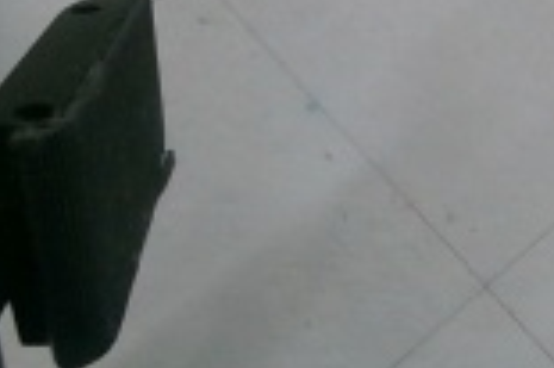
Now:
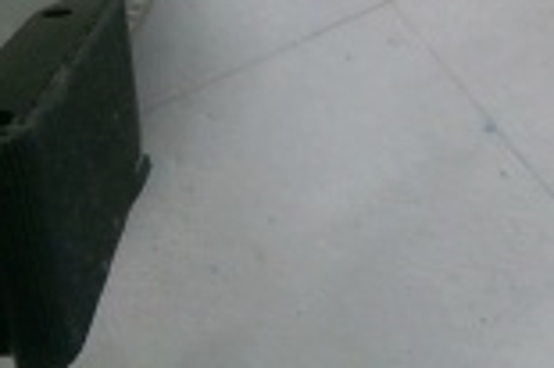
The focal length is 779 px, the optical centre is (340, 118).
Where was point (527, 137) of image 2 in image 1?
[354, 112]
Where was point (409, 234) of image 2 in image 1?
[225, 236]
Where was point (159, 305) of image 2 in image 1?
out of view
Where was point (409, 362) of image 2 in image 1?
out of view
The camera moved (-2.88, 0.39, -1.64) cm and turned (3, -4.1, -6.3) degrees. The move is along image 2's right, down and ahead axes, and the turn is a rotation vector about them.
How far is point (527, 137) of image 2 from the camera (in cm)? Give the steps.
Same point in image 1: (354, 112)
Lens distortion: small
Without the rotation = (354, 112) rotated by (-3, 4.1, 6.3) degrees = (408, 157)
Parallax in x = 408 - 527 = -119 px
Pixels from centre = 408 - 340 = 68 px
Depth = (focal length * move right - pixels from centre * move ahead) / parallax = (779 * (-2.88) - 68 * (-1.64)) / (-119) = (-2243.52 - (-111.52)) / (-119) = -2132 / (-119) = 17.9 cm
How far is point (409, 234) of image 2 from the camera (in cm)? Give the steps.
Same point in image 1: (225, 236)
Lens distortion: small
Without the rotation = (225, 236) rotated by (-3, 4.1, 6.3) degrees = (266, 266)
Parallax in x = 266 - 409 = -143 px
Pixels from centre = 266 - 340 = -74 px
Depth = (focal length * move right - pixels from centre * move ahead) / parallax = (779 * (-2.88) - (-74) * (-1.64)) / (-143) = (-2243.52 - 121.36) / (-143) = -2364.88 / (-143) = 16.5 cm
